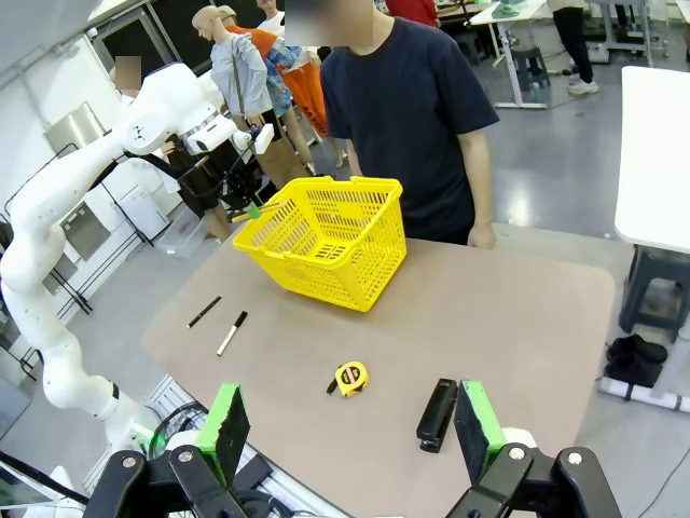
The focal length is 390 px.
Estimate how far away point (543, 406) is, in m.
0.534
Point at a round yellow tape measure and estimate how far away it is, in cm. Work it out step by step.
Position in the image: (350, 375)
Endpoints: (344, 394), (359, 363)
Apparent size = sqrt((359 - 344)^2 + (394 - 363)^2) = 34 px
Real size: about 6.5 cm
Depth = focal length * real size / apparent size = 390 * 6.5 / 34 = 74.6 cm
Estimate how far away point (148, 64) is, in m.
3.530
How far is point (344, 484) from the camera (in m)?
0.575
